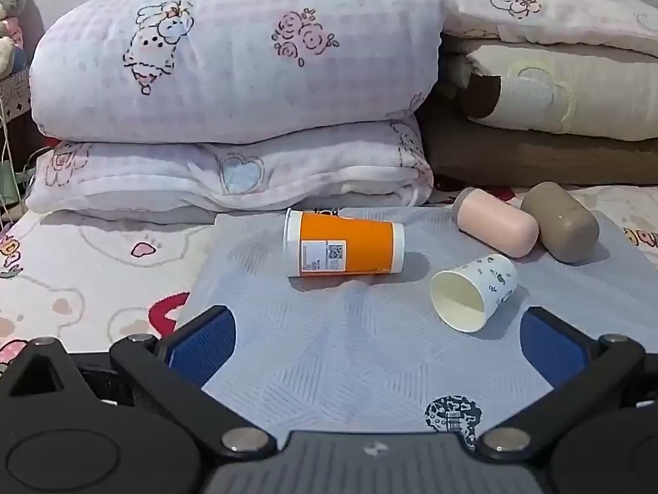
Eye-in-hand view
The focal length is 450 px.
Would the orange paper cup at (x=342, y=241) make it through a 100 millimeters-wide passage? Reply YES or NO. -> YES.
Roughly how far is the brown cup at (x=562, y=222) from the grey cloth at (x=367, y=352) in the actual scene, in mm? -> ~289 millimeters.
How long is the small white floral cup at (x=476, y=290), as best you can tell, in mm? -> ~92 millimeters.
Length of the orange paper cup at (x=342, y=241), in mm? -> ~131 millimeters.
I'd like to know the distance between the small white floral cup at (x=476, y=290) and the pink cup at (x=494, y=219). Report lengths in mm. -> ~159 millimeters.
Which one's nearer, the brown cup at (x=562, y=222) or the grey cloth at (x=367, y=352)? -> The grey cloth.
